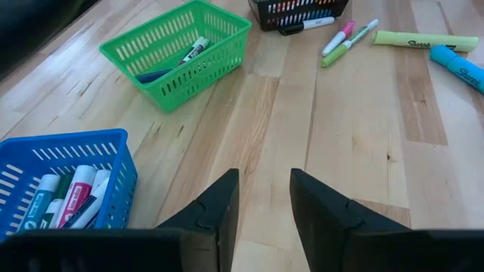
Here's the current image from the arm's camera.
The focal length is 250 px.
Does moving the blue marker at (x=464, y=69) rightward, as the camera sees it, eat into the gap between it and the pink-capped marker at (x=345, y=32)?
no

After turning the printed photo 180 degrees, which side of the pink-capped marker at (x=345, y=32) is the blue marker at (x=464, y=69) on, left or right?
left

